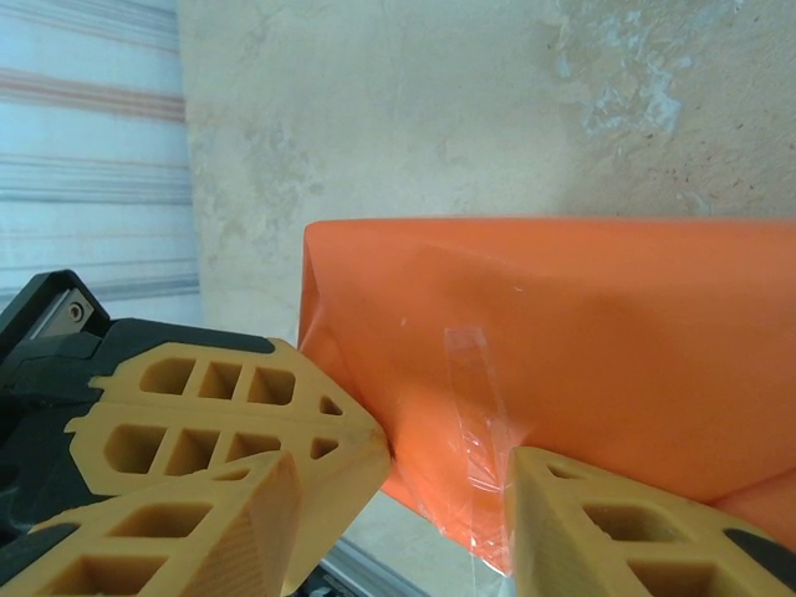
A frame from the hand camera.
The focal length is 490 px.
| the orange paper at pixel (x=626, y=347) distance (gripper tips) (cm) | 4.7 |
